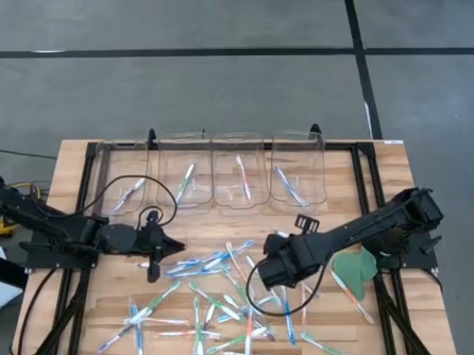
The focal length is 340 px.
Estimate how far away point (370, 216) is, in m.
0.64
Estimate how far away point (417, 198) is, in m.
0.67
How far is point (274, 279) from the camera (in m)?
0.72
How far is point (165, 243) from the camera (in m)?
0.90
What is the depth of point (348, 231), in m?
0.65
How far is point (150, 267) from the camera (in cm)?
81.9
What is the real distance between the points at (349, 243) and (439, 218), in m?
0.19
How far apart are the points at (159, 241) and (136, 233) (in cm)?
7.4
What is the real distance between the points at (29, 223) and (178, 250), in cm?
36.7
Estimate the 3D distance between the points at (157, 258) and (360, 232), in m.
0.48
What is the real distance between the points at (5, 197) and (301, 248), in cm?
61.8
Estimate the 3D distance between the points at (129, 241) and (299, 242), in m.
0.37
